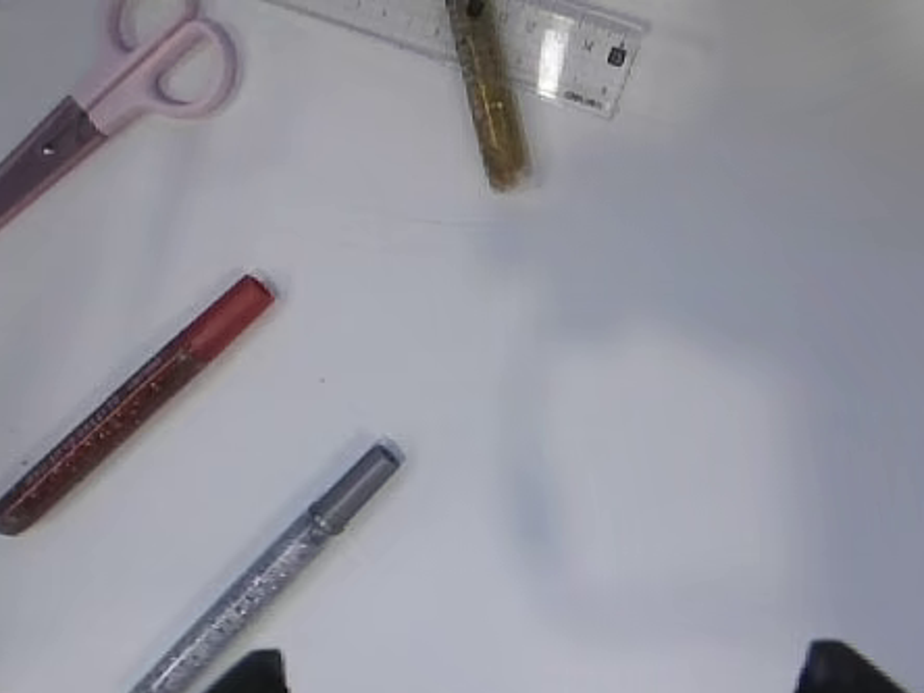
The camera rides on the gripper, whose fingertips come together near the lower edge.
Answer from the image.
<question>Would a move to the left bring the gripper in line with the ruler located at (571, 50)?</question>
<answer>No</answer>
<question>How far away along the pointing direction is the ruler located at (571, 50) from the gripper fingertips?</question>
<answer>About 0.257 m</answer>
